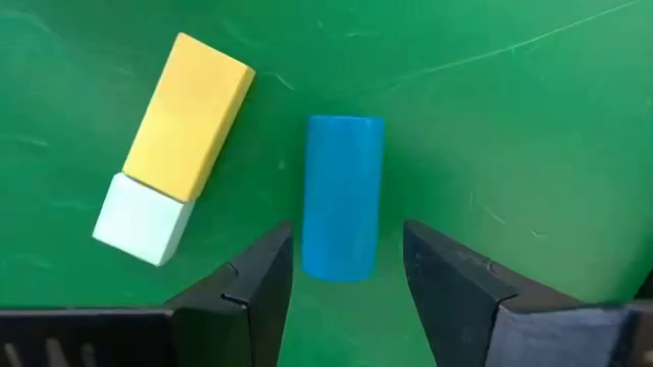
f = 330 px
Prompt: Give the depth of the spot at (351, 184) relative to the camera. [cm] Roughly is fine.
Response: 12

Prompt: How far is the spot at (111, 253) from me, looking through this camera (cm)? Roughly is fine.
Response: 16

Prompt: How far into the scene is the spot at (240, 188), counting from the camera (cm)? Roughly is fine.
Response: 16

